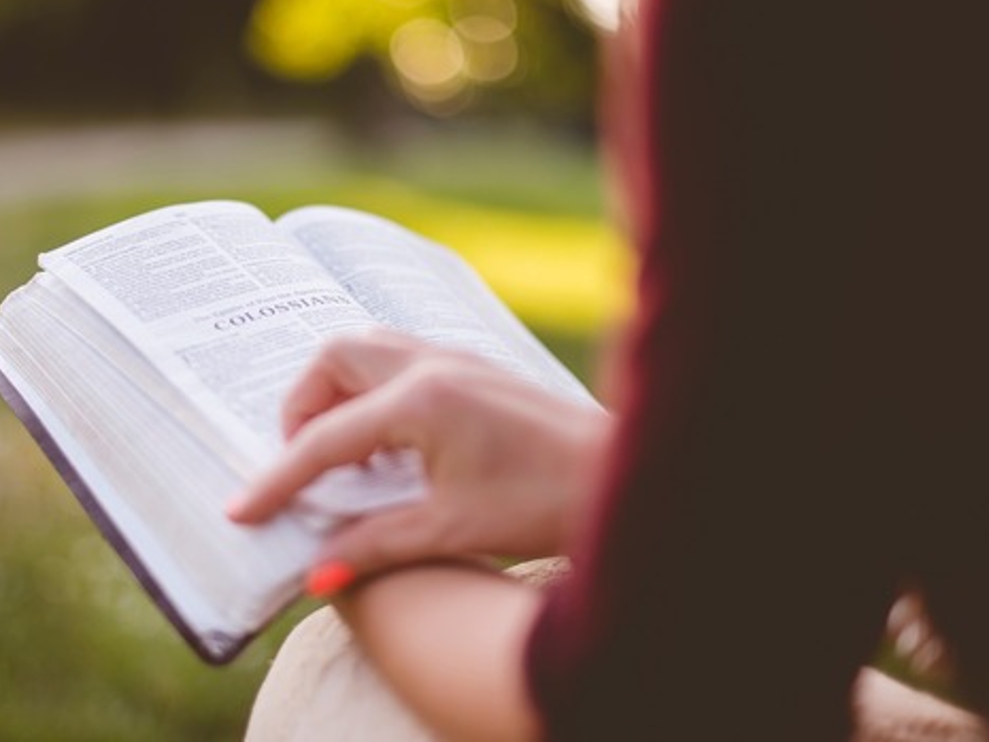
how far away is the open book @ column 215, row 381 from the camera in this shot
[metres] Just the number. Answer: 0.711
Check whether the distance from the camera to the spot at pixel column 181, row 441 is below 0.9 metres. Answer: Yes
